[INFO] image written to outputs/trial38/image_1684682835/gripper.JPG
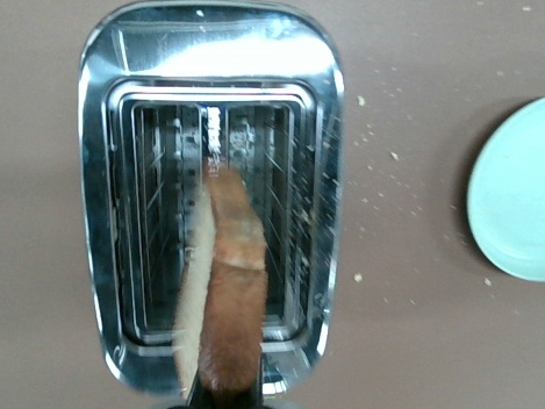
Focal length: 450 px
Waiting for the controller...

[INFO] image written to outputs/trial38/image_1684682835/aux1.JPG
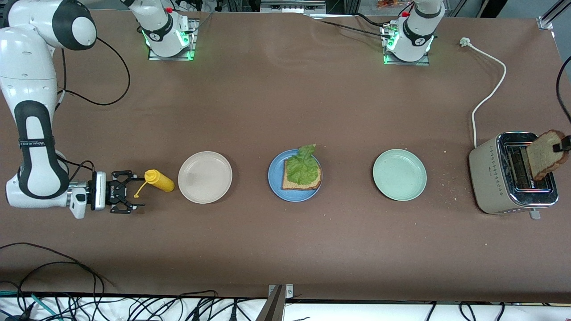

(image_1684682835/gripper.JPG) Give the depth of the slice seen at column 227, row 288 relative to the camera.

14.6 cm

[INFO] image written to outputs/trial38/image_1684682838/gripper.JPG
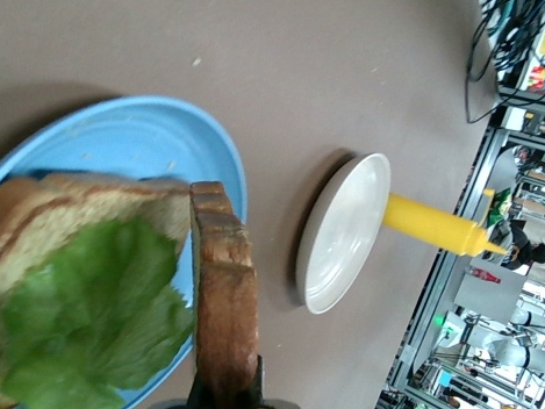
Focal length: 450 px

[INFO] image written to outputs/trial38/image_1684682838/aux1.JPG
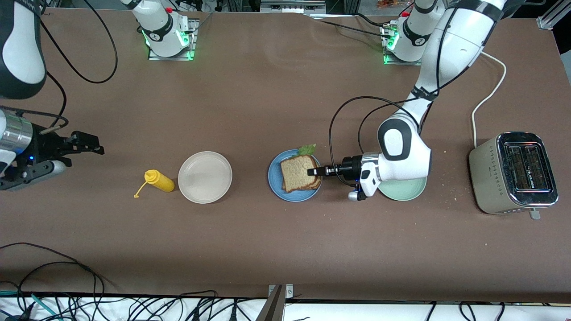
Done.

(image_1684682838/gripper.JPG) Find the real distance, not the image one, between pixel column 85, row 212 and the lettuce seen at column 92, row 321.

5.5 cm

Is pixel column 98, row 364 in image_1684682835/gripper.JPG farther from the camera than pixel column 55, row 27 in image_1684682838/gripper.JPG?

Yep

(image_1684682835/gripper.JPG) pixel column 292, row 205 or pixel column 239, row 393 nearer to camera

Pixel column 239, row 393

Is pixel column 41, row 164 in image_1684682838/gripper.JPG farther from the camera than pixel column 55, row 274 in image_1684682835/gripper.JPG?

Nope

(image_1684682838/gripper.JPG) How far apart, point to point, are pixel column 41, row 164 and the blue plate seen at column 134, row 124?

5.3 cm

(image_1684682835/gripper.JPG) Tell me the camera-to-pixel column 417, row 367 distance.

52.4 cm

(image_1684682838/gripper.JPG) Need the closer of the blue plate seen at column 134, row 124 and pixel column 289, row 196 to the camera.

The blue plate seen at column 134, row 124

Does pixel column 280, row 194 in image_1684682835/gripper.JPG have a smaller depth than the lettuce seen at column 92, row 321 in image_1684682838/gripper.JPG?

Nope

